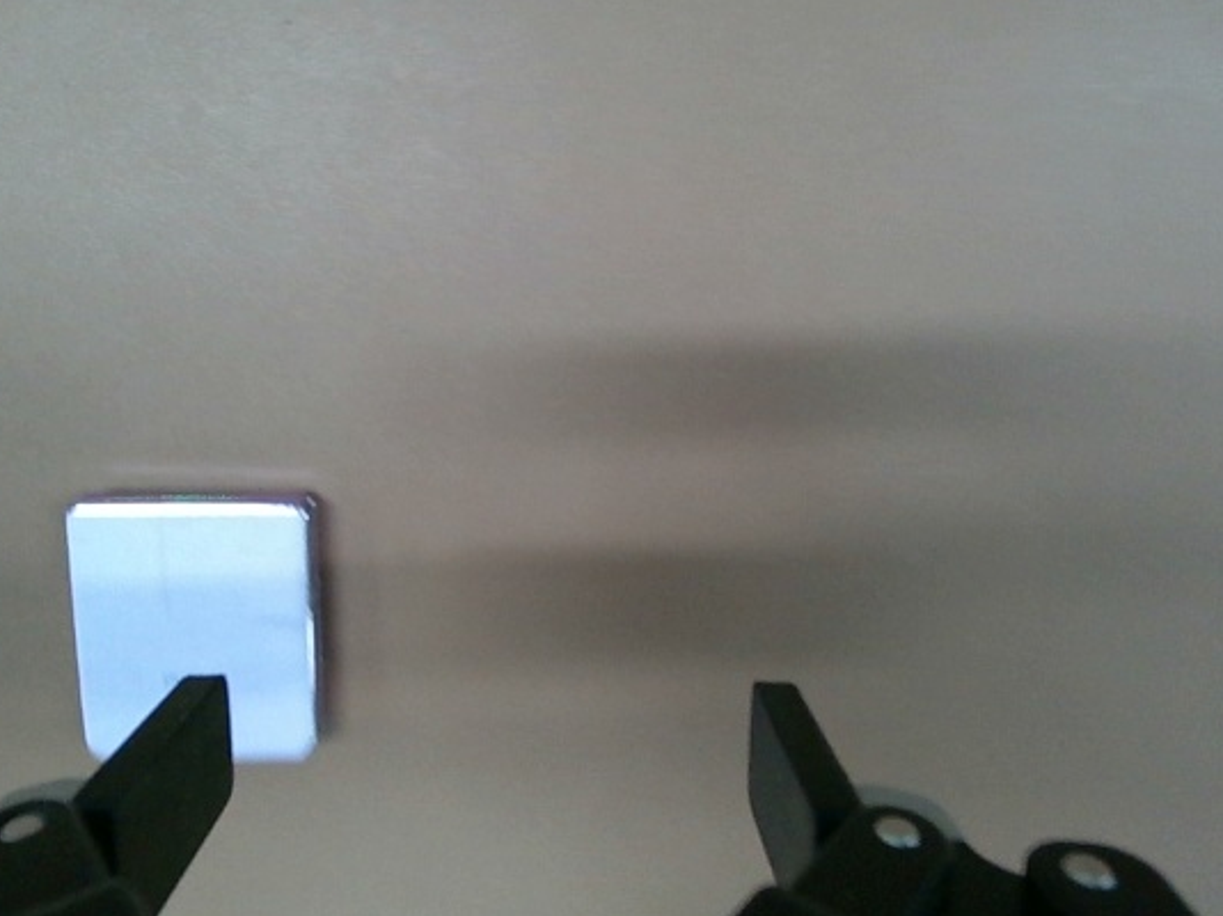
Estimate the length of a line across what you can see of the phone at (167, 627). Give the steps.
Physical span ≈ 7.7 cm
Edge pixels: (74, 627), (321, 627)
Span in pixels = 321 − 74 = 247 px
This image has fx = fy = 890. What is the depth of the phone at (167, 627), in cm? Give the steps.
Depth = focal length × physical span / span in pixels = 890 × 7.7 / 247 = 27.7 cm
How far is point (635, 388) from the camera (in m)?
0.278
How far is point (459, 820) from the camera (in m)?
0.303
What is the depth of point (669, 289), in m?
0.273
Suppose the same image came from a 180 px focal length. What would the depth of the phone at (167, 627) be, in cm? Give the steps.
Depth = focal length × physical span / span in pixels = 180 × 7.7 / 247 = 5.6 cm
